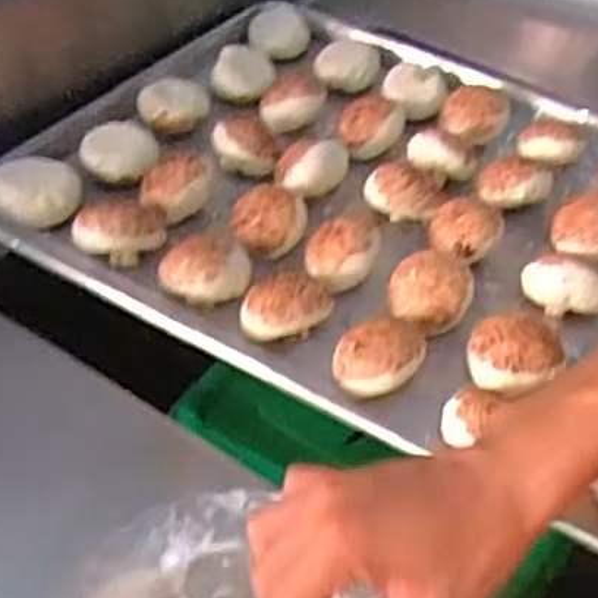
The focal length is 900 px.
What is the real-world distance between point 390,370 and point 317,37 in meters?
0.468

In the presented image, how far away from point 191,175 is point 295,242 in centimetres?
9.2

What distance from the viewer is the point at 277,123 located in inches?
30.98

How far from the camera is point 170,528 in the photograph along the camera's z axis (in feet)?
1.569

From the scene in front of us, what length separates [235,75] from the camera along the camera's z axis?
80.0 cm

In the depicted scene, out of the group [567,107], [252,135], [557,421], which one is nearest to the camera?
[557,421]

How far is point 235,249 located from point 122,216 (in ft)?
0.264

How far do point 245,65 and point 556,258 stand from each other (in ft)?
1.217

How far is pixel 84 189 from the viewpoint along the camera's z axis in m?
0.690

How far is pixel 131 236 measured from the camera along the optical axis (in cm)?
62.2

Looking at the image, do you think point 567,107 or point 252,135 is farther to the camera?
point 567,107

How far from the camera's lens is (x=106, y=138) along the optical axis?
703mm

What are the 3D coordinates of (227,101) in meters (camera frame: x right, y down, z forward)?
(-0.061, -0.172, 0.807)

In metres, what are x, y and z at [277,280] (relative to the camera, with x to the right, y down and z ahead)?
(-0.013, -0.012, 0.583)

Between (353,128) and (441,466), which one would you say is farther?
(353,128)

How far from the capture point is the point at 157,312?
0.582m

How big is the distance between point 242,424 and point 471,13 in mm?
612

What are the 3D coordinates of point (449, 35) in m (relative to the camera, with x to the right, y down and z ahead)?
(0.171, -0.298, 1.020)

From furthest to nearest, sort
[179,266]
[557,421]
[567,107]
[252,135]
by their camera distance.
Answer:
[567,107] > [252,135] > [179,266] > [557,421]

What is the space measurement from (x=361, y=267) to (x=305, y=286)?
0.055 m

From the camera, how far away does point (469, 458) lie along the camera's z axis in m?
0.365

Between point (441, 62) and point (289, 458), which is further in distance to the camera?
point (441, 62)

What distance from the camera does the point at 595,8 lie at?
100.5cm
